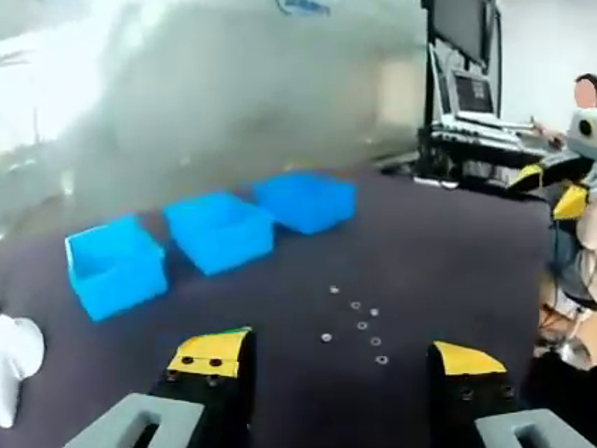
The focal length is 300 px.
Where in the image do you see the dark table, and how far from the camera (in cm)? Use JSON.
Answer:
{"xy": [449, 263], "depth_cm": 37.3}

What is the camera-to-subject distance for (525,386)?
169mm

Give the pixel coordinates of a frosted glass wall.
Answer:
[167,65]

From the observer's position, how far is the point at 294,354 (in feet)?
0.830

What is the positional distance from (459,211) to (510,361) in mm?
412

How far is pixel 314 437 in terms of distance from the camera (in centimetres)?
17.2

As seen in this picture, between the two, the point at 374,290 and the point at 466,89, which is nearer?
the point at 374,290

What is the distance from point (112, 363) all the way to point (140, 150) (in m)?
0.479

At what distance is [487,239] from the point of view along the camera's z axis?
1.400 ft

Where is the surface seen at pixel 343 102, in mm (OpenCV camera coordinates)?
(148, -420, 970)

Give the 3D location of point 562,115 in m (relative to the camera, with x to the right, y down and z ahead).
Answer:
(2.838, -1.186, 2.157)

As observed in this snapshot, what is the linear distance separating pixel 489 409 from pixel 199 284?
1.163 ft

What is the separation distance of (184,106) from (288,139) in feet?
1.114

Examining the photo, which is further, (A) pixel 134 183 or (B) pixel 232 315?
(A) pixel 134 183

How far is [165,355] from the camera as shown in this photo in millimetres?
249

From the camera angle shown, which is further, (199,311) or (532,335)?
(199,311)

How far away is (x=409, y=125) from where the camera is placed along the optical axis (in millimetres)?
1325

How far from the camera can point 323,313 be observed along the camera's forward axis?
30.6 cm

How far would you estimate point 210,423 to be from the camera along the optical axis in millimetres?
61
